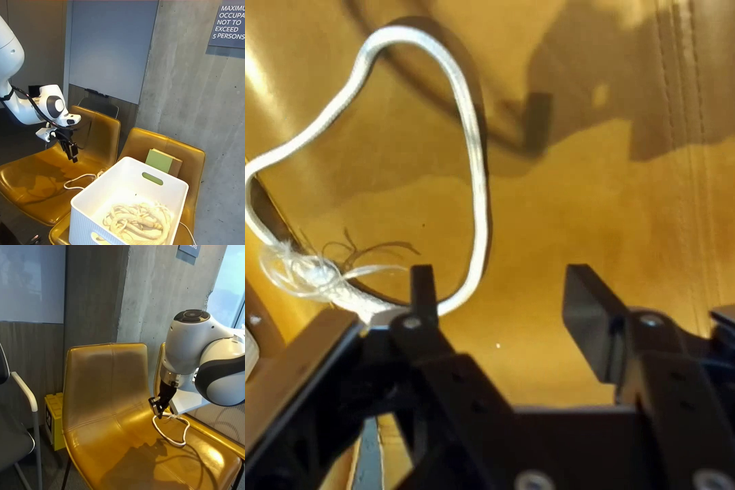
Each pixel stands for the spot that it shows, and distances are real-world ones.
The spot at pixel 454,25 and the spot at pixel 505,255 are 122 millimetres apart.
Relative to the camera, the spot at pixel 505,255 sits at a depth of 280 millimetres.
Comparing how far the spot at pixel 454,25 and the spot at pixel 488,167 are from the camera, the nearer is the spot at pixel 454,25.
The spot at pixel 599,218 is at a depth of 259 millimetres.
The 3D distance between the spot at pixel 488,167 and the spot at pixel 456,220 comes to 36 millimetres.
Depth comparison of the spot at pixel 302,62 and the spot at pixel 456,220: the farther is the spot at pixel 456,220.
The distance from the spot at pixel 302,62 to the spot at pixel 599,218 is 165 millimetres.
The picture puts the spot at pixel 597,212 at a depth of 257 millimetres.
